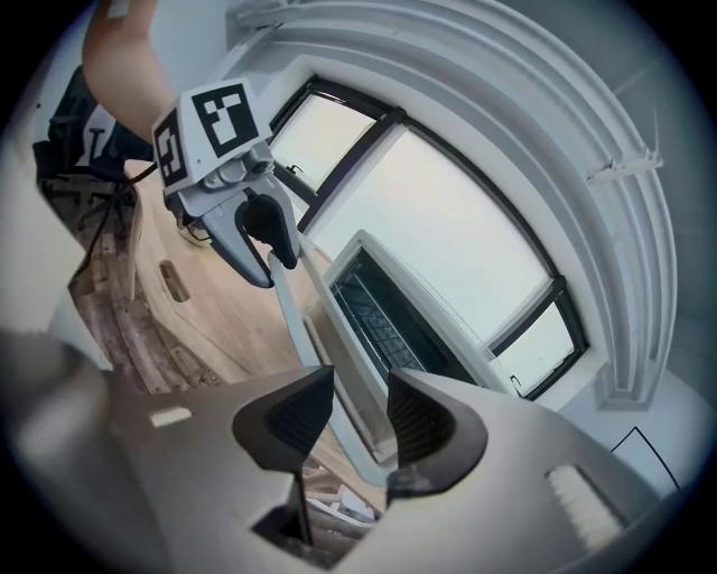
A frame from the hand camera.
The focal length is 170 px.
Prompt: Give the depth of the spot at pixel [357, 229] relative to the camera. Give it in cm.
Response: 118.0

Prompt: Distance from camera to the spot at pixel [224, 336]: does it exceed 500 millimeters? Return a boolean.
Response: false

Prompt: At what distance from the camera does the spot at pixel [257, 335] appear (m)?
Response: 0.296

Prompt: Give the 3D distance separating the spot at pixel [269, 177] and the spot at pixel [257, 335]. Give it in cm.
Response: 28.0

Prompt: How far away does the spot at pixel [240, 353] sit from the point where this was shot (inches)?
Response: 9.7

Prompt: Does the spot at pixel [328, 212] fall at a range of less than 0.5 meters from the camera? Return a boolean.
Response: false

